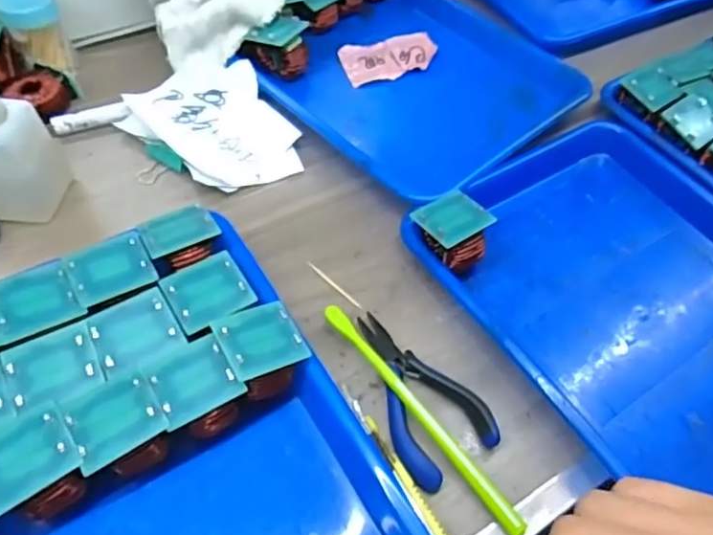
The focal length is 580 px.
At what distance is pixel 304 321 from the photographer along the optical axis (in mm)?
428

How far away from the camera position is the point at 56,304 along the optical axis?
385 mm

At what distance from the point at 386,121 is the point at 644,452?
36.1cm

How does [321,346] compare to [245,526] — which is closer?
[245,526]

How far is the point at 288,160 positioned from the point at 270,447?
0.25 m

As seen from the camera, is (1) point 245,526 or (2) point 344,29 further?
(2) point 344,29

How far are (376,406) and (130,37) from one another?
47.5cm

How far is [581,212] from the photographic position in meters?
0.49

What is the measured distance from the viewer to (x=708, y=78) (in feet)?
1.79

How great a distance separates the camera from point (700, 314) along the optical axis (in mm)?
426

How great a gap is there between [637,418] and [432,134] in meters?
0.31

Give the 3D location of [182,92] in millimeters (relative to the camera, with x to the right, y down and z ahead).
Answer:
(-156, -160, 553)

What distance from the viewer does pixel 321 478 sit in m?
0.36

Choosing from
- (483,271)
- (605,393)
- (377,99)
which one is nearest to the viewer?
(605,393)

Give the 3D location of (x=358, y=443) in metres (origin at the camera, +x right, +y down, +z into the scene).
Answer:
(0.003, 0.105, 0.350)

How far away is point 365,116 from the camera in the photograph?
0.56 m

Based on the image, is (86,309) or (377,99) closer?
(86,309)

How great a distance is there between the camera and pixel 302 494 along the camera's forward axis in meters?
0.35

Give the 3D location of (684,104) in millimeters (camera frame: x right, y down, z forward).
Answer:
(306, -152, 512)

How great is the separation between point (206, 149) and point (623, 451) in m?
0.41

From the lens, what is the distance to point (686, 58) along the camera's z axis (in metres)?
0.55

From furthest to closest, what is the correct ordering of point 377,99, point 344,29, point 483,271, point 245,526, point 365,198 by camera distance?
1. point 344,29
2. point 377,99
3. point 365,198
4. point 483,271
5. point 245,526

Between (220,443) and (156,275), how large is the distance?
0.382 feet
